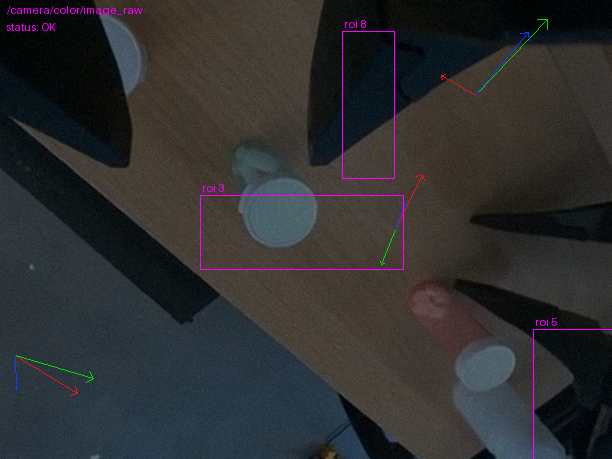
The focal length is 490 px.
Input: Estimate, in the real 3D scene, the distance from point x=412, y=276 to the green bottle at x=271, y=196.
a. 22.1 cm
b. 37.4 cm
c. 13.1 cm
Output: c
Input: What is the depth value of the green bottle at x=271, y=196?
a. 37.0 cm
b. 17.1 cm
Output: b
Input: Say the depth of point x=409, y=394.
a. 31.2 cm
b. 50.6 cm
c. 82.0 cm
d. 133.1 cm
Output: a
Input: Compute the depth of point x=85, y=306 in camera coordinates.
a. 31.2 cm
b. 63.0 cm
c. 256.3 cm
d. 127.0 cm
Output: d
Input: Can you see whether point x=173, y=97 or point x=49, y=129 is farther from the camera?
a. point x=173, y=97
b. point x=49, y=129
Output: a
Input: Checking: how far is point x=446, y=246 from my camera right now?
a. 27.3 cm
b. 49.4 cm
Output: a
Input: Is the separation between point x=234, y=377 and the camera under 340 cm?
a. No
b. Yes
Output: b
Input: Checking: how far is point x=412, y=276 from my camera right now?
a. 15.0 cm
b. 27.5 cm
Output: b
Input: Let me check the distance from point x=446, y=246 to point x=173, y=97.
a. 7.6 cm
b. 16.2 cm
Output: b
